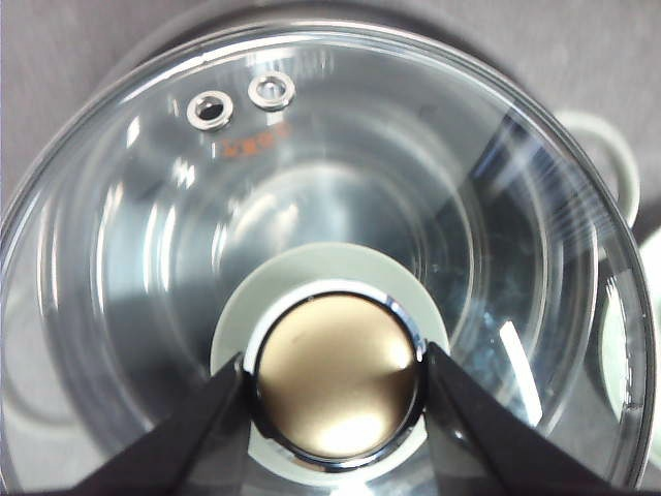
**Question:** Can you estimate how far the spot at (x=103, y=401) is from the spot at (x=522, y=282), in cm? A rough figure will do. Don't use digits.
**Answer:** twenty centimetres

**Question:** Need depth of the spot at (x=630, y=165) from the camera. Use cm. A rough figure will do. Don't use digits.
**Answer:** twenty-three centimetres

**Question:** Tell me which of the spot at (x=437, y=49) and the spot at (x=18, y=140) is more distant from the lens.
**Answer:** the spot at (x=18, y=140)

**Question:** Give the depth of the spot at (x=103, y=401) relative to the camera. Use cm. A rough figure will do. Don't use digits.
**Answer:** twenty-one centimetres

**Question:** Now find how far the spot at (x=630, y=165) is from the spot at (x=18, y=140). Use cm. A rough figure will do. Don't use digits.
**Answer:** thirty-eight centimetres

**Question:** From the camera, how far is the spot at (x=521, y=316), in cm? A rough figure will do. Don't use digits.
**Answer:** twenty-three centimetres

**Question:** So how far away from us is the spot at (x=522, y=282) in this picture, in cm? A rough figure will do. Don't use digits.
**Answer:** twenty-three centimetres

